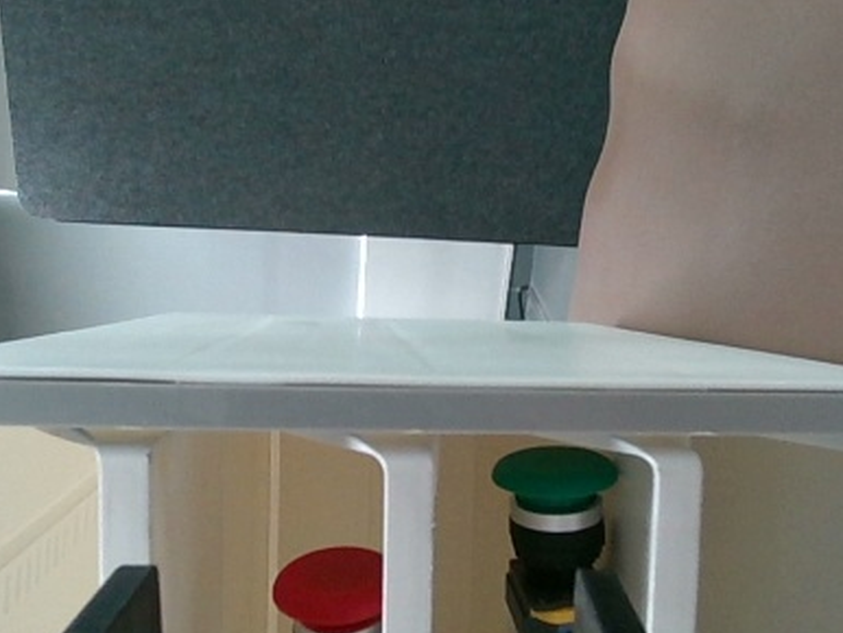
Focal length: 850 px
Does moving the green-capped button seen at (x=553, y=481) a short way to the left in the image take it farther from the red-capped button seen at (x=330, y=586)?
no
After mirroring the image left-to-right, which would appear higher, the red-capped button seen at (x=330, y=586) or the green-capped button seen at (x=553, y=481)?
the green-capped button
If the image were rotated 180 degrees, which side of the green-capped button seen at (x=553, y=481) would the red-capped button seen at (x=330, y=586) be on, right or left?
right
